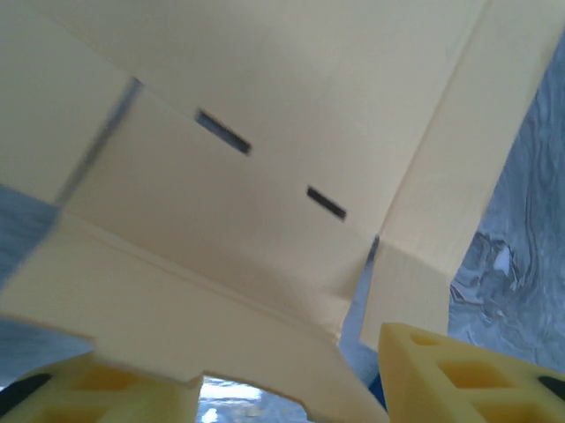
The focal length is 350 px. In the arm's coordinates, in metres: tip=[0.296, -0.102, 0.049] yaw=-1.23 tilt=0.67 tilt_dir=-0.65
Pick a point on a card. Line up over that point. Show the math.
Card: at (265, 176)
Going straight down, the gripper lands at: (242, 306)
Error right in the image: about 0.010 m
Error up in the image: about 0.044 m
Image right, in the arm's axes = (cos(yaw), sin(yaw)) = (cos(-1.23), sin(-1.23)) = (0.334, -0.942)
Image up, in the arm's axes = (-sin(yaw), cos(yaw)) = (0.942, 0.334)
Move = error right * image right + error up * image up = 0.010 * (0.334, -0.942) + 0.044 * (0.942, 0.334) = (0.045, 0.005) m
New position = tip + move = (0.296, -0.102) + (0.045, 0.005) = (0.341, -0.097) m
Length of the move = sqrt(0.045^2 + 0.005^2) = 0.045 m
Lined up already (within 0.02 m)? 0.045 >= 0.02, so no
